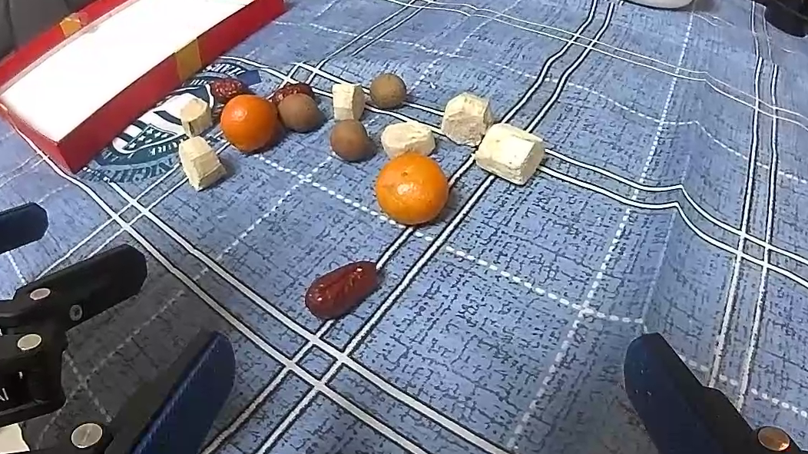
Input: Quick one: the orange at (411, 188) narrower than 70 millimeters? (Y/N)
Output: Y
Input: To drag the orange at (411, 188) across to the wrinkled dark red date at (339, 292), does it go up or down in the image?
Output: down
